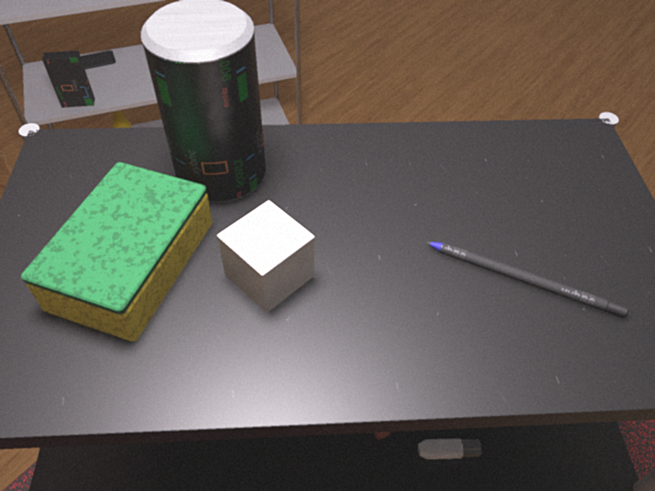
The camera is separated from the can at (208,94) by 34.5 cm.
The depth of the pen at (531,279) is 37.5 cm.
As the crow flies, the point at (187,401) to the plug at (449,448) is 23.4 cm.
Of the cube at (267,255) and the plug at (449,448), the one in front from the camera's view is the cube.
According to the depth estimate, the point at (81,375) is 33.5 cm from the camera.
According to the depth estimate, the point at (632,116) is 229.9 cm from the camera.
